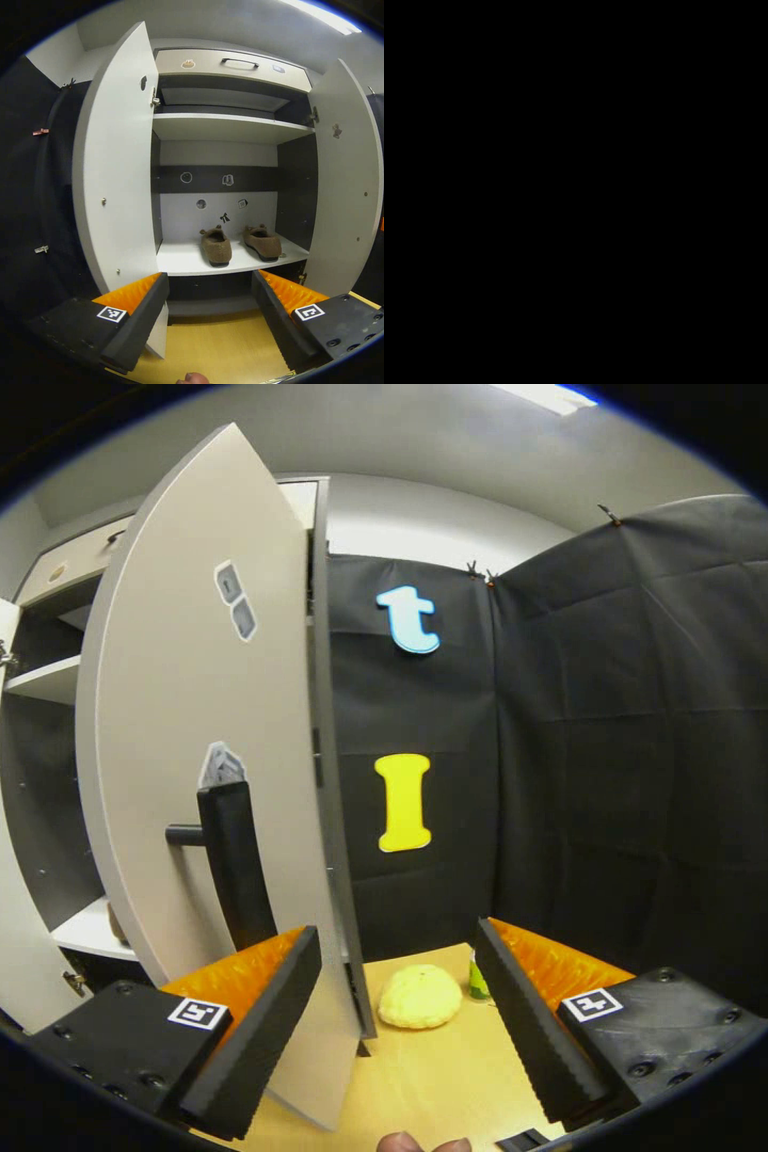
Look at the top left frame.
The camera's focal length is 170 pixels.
the shoe cabinet located at <231, 69> distance from the spot at pixel <110, 153> (cm):
46.8
Euclidean distance the spot at pixel <262, 77> to the spot at pixel <288, 126> (cm):
20.2
camera depth of the shoe cabinet located at <231, 69> (cm):
38.1
distance from camera to the spot at pixel <330, 162> (cm):
34.6
straight-line distance the spot at pixel <98, 199> to the spot at pixel <339, 118> (cm):
54.5
